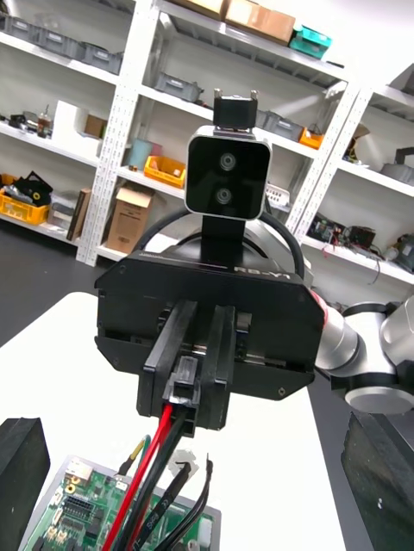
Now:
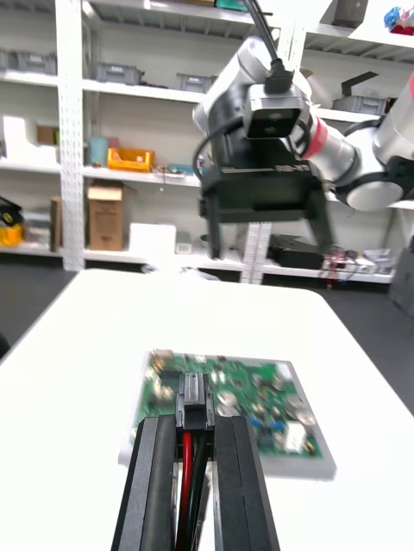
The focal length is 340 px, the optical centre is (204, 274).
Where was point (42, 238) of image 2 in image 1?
[63, 224]
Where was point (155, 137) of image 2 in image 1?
hidden
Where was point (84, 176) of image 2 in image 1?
[119, 176]
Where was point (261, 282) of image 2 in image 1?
hidden
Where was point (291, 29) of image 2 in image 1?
[359, 87]
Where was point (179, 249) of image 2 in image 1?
hidden
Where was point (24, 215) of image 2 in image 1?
[52, 198]
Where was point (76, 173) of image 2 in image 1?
[111, 171]
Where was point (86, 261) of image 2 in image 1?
[99, 256]
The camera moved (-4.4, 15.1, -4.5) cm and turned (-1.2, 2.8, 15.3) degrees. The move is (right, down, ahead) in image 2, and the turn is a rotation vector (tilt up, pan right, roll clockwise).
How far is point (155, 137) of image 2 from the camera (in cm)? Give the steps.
Same point in image 1: hidden, so can't triangulate
Depth ~ 274.0 cm
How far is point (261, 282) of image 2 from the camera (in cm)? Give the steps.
Same point in image 1: hidden, so can't triangulate
Depth ~ 289.4 cm
